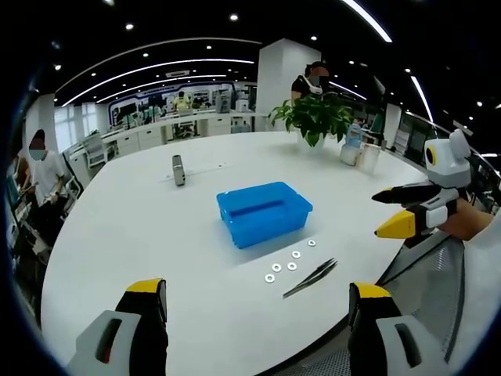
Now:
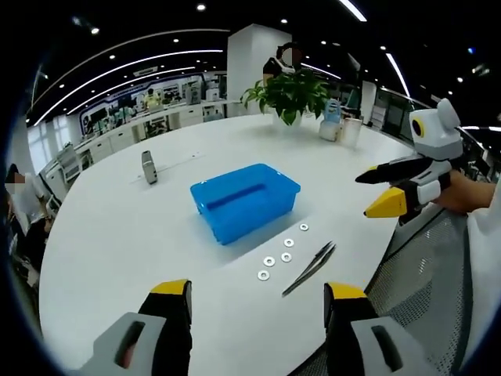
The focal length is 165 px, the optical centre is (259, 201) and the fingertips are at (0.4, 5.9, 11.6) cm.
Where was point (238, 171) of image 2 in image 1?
[260, 187]
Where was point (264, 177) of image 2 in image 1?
[283, 195]
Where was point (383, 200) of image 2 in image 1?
[394, 222]
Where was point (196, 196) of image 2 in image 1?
[221, 203]
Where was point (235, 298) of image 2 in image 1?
[242, 294]
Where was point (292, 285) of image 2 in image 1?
[293, 289]
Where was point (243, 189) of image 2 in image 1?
[263, 203]
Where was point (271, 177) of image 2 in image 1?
[288, 195]
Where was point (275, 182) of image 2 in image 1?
[292, 200]
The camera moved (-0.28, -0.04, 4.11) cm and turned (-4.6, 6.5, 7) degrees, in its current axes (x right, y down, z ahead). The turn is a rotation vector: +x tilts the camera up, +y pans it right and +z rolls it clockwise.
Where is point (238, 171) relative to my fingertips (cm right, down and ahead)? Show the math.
Match in image 1: (260, 187)
Lens distortion: small
Without the rotation = (260, 187) rotated by (4.6, -6.5, -7) degrees = (239, 175)
Disparity in y = 175 - 171 = 4 px, too small to triangulate
Estimated depth ≈ 32.3 cm
Right of the camera = (x - centre x) * depth / focal length = (238 - 259) * 32.3 / 165 = -4.1 cm
Down from the camera = (y - centre y) * depth / focal length = (171 - 201) * 32.3 / 165 = -5.9 cm
Offset = (right, down, depth) - fingertips = (-4.1, -5.9, 32.3) - (0.4, 5.9, 11.6) = (-4.5, -11.8, 20.7) cm
Between the fingers? no
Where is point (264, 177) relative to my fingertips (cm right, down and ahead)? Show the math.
Match in image 1: (283, 195)
Lens distortion: small
Without the rotation = (283, 195) rotated by (4.6, -6.5, -7) degrees = (263, 180)
Disparity in y = 180 - 177 = 3 px, too small to triangulate
Estimated depth ≈ 35.2 cm
Right of the camera ≈ 1.2 cm
Down from the camera ≈ -5.2 cm
Offset = (right, down, depth) - fingertips = (1.2, -5.2, 35.2) - (0.4, 5.9, 11.6) = (0.8, -11.1, 23.6) cm
Between the fingers? no
